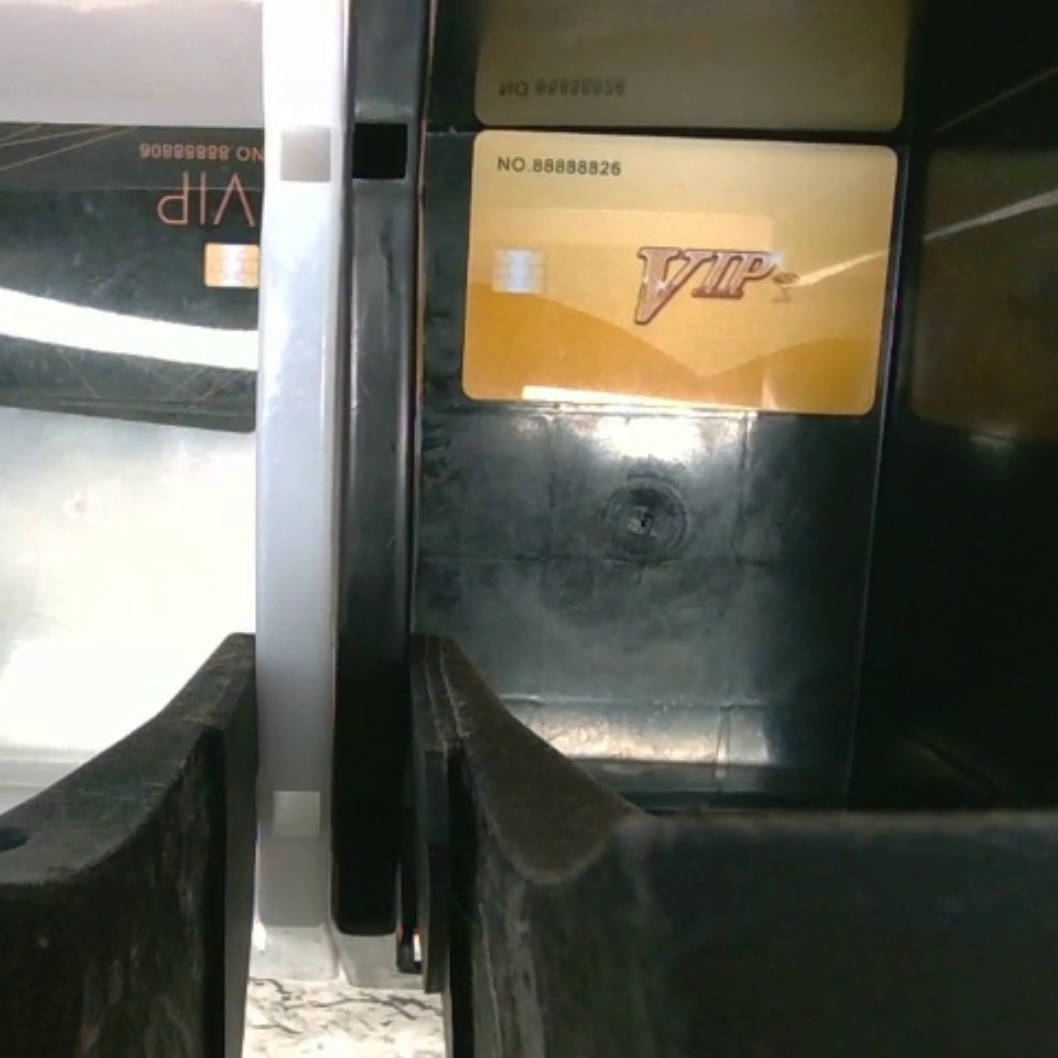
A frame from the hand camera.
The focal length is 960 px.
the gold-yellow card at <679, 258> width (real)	55 millimeters
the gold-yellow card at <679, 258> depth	206 millimeters
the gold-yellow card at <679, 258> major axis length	91 millimeters
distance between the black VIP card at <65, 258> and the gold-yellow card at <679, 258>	136 millimeters
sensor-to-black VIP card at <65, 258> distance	215 millimeters
